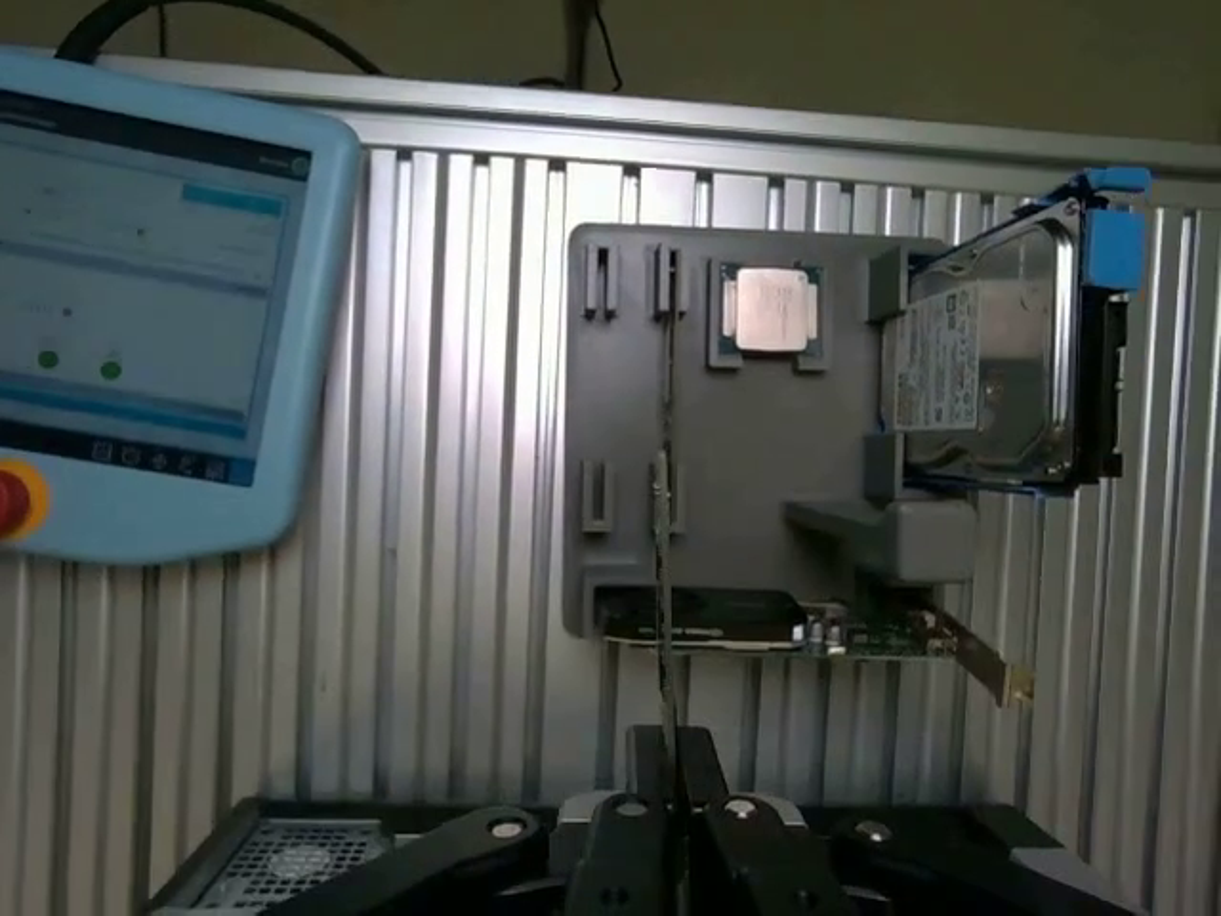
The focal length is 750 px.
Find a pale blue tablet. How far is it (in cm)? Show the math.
Pixel: (176, 220)
Edge pixels: (180, 88), (180, 558)
Size in pixels = 558 - 88 = 470 px
Actual size ≈ 22.1 cm
Depth = focal length * actual size / size in pixels = 750 * 22.1 / 470 = 35.3 cm
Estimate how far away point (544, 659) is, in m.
0.40
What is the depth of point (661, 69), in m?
1.25
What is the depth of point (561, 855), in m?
0.10
